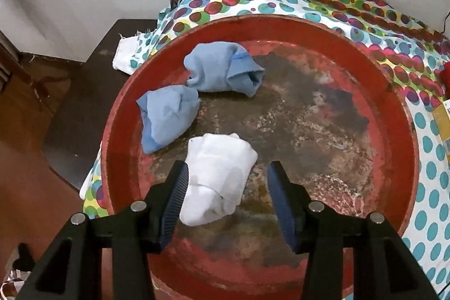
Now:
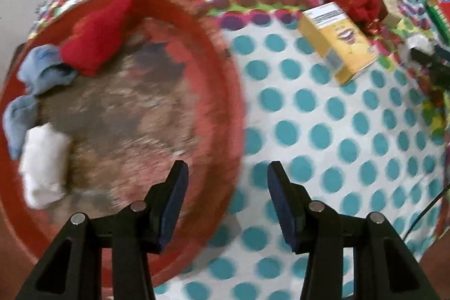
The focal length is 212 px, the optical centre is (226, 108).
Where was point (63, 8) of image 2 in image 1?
[235, 9]
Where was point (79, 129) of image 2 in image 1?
[261, 149]
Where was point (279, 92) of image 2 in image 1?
[420, 161]
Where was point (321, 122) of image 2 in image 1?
[435, 189]
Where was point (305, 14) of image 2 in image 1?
[443, 104]
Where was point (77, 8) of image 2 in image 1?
[263, 19]
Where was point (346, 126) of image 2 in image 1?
[446, 194]
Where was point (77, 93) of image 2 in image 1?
[258, 110]
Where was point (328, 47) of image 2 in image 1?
out of view
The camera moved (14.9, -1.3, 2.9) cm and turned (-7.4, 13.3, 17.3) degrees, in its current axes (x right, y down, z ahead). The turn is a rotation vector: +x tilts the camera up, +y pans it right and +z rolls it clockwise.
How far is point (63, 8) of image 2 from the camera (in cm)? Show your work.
Same point in image 1: (235, 9)
Lens distortion: too large to triangulate
Estimated depth ≈ 22.3 cm
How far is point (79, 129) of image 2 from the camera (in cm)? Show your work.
Same point in image 1: (261, 149)
Lens distortion: too large to triangulate
Estimated depth ≈ 18.7 cm
